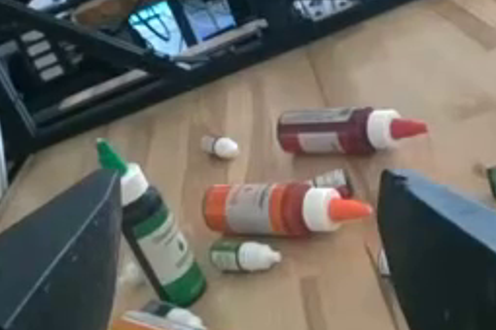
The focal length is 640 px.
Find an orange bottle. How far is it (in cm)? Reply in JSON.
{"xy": [248, 208], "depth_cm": 42.1}
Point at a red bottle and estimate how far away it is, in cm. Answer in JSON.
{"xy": [319, 131], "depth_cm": 48.0}
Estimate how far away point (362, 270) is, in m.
0.359
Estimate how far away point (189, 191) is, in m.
0.538
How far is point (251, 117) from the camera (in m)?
0.626
